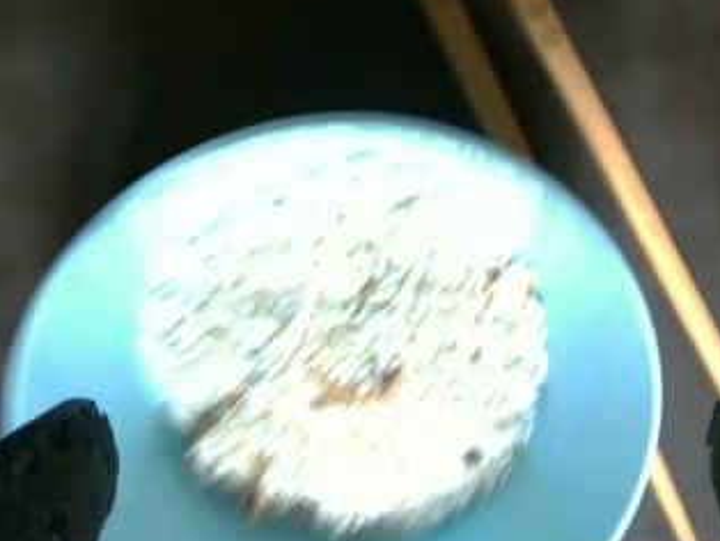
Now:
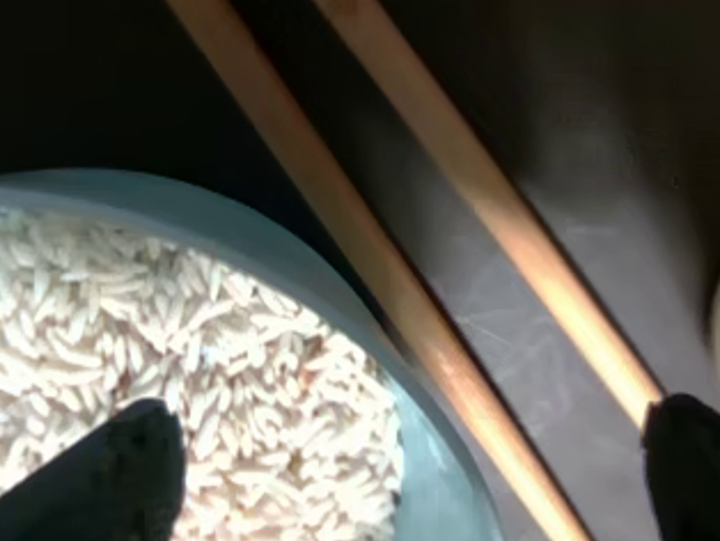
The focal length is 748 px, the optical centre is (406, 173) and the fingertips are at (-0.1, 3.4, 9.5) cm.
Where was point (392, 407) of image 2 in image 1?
[543, 322]
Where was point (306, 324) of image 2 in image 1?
[492, 260]
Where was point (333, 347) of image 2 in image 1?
[507, 275]
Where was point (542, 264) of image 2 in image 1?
[655, 232]
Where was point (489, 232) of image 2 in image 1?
[623, 206]
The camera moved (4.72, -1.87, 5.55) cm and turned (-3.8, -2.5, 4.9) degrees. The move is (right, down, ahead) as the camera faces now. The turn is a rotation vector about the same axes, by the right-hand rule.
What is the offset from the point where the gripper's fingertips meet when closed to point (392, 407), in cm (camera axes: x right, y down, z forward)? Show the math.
In image 1: (543, 322)
Lens distortion: small
Without the rotation = (543, 322) rotated by (3.8, 2.5, -4.9) degrees = (586, 259)
Disparity in x = 586 - 392 = 194 px
Pixels from centre = 586 - 406 = 180 px
Depth = (focal length * move right - pixels from centre * move ahead) / disparity = (748 * 4.72 - 180 * 5.55) / 194 = (3530.56 - 999) / 194 = 2531.56 / 194 = 13.0 cm
Right of the camera = (x - centre x) * depth / focal length = (392 - 406) * 13.0 / 748 = -0.2 cm
Down from the camera = (y - centre y) * depth / focal length = (407 - 173) * 13.0 / 748 = 4.1 cm
Offset = (right, down, depth) - fingertips = (-0.2, 4.1, 13.0) - (-0.1, 3.4, 9.5) = (-0.1, 0.7, 3.5) cm
If I closed now, would that point be between the fingertips? no
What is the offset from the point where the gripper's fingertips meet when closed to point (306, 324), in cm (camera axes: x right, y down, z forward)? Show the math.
In image 1: (492, 260)
Lens distortion: small
Without the rotation = (492, 260) rotated by (3.8, 2.5, -4.9) degrees = (530, 201)
Disparity in x = 530 - 306 = 224 px
Pixels from centre = 530 - 406 = 124 px
Depth = (focal length * move right - pixels from centre * move ahead) / disparity = (748 * 4.72 - 124 * 5.55) / 224 = (3530.56 - 688.2) / 224 = 2842.36 / 224 = 12.7 cm
Right of the camera = (x - centre x) * depth / focal length = (306 - 406) * 12.7 / 748 = -1.7 cm
Down from the camera = (y - centre y) * depth / focal length = (324 - 173) * 12.7 / 748 = 2.6 cm
Offset = (right, down, depth) - fingertips = (-1.7, 2.6, 12.7) - (-0.1, 3.4, 9.5) = (-1.6, -0.8, 3.2) cm
If I closed now, would that point be between the fingertips? no
